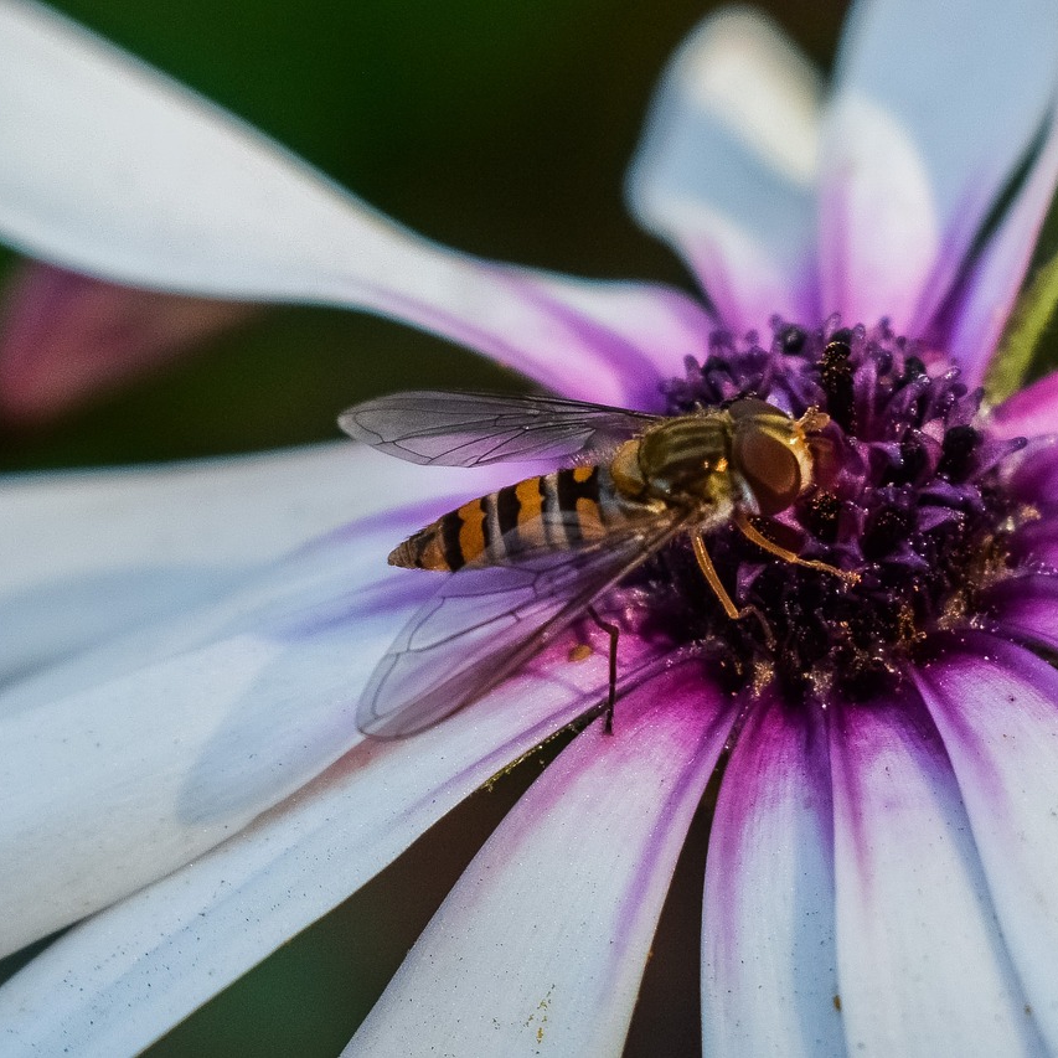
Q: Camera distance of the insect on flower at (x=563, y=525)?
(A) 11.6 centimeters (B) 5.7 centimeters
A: B
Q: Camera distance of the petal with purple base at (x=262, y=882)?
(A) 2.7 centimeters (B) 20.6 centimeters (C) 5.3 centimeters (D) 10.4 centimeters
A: C
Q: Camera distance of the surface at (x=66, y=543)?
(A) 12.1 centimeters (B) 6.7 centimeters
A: B
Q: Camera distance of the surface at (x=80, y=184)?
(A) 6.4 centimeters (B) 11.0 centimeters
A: A
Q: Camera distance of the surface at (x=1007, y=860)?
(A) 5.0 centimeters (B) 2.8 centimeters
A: A
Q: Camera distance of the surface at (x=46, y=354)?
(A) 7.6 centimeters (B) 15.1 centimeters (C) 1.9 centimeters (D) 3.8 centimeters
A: A
